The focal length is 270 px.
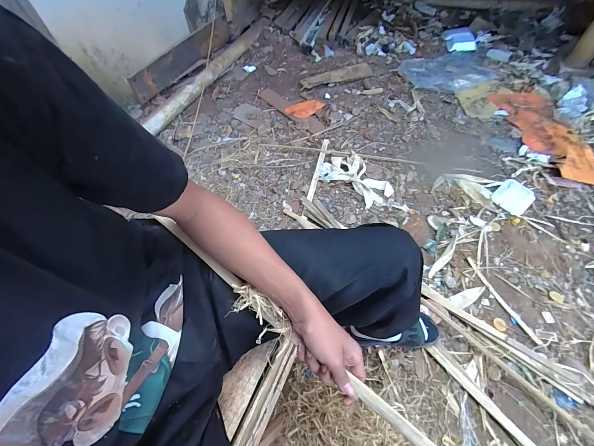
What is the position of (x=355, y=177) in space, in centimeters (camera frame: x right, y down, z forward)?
(24.5, -19.2, 113.4)

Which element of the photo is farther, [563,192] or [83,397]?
[563,192]

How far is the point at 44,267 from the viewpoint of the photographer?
19.5 centimetres

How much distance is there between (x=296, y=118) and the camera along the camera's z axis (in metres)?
1.36

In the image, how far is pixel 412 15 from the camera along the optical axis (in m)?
1.83

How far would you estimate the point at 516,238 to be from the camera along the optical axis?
38.14 inches

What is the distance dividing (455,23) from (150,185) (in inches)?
96.90

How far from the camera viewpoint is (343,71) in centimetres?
155.0

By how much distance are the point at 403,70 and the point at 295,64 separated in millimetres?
678

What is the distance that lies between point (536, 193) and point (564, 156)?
9.57 inches

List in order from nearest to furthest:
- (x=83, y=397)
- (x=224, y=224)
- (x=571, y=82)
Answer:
1. (x=83, y=397)
2. (x=224, y=224)
3. (x=571, y=82)

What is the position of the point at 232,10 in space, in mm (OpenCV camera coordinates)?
(-473, -1550, 1959)

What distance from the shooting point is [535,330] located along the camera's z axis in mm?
796

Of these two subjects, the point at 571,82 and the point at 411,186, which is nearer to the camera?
the point at 411,186

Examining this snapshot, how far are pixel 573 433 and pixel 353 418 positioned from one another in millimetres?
541

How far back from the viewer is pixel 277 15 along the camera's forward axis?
1809mm

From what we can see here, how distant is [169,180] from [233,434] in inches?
15.73

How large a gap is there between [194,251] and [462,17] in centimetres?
237.1

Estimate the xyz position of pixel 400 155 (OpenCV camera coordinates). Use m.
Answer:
(0.473, -0.310, 1.231)

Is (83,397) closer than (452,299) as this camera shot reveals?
Yes

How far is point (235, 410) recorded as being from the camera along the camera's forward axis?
1.421 feet

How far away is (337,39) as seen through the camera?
1684mm

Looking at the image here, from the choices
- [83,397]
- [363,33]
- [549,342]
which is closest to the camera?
[83,397]
